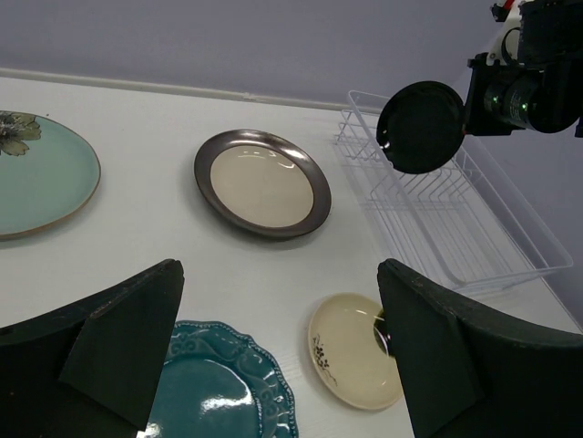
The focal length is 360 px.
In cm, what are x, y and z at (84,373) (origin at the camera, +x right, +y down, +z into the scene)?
(-4.8, 3.4, 8.0)

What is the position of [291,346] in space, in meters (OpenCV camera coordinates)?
(-0.003, 0.151, 0.443)

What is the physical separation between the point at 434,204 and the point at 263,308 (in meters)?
0.465

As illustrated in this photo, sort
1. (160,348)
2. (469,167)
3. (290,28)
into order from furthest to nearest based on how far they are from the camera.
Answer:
(469,167)
(290,28)
(160,348)

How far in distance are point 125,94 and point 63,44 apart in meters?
0.109

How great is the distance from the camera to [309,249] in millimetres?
544

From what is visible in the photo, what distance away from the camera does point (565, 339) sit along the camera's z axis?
6.0 centimetres

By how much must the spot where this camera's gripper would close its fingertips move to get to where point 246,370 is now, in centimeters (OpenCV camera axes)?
(-4.7, 14.6, 24.4)

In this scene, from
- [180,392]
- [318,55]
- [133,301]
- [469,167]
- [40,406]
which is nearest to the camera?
[40,406]

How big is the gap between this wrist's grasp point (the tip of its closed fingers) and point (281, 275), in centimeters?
35.2

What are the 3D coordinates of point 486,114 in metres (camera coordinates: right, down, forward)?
(0.238, -0.135, 0.436)

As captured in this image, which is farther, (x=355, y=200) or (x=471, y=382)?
(x=355, y=200)

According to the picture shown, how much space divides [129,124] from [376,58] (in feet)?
1.784

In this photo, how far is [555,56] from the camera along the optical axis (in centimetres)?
32.5

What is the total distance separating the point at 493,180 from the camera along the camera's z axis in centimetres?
86.9

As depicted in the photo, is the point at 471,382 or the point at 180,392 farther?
the point at 180,392

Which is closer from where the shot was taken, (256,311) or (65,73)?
(256,311)

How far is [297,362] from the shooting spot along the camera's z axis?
433mm

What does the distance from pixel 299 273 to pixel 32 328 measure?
0.443m

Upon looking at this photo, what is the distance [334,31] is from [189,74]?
0.971 feet

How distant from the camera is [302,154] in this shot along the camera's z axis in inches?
24.59

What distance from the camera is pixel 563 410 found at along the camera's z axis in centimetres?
5.1

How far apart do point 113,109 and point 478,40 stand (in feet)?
2.687

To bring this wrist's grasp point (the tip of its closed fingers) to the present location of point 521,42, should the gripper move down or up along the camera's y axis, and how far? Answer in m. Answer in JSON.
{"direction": "up", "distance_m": 0.191}

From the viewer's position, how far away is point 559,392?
0.169ft

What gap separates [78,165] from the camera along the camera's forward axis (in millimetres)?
460

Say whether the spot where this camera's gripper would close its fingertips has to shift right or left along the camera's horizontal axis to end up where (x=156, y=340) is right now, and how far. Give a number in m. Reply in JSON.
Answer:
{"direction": "left", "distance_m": 0.041}
